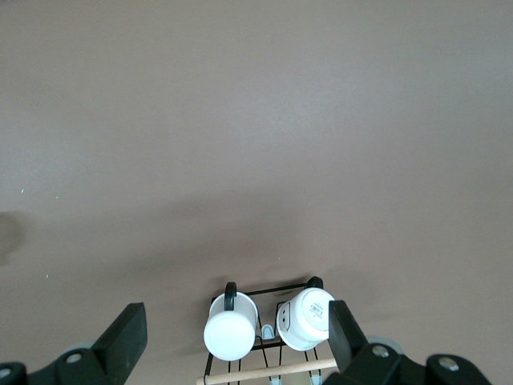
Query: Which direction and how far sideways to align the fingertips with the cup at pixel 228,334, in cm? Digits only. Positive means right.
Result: -3.6
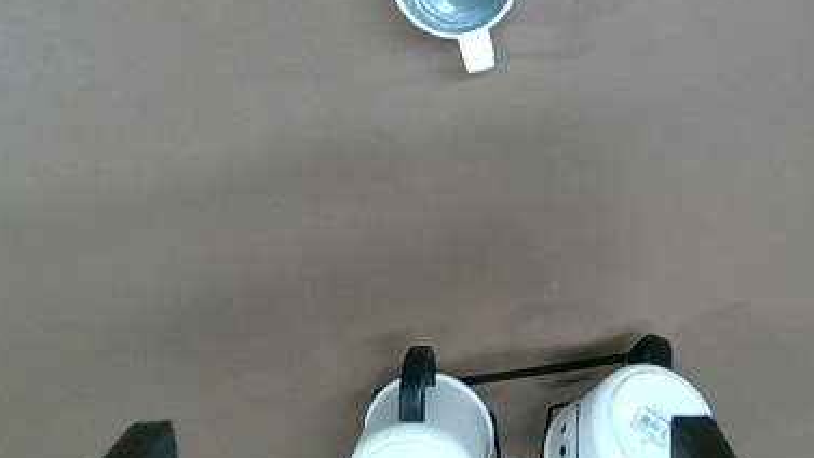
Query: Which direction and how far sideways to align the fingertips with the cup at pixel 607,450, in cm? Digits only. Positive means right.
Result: 9.2
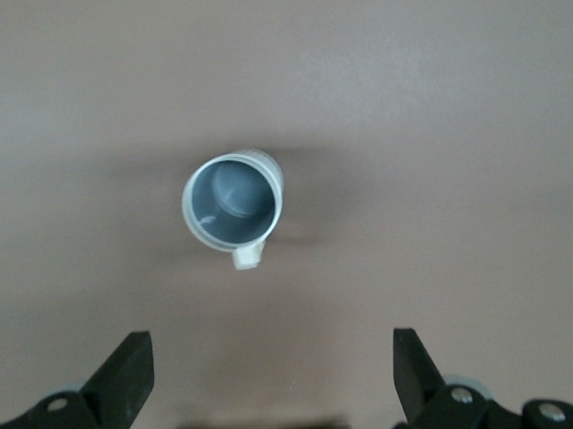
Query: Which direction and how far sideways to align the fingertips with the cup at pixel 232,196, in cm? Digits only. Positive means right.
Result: -6.0
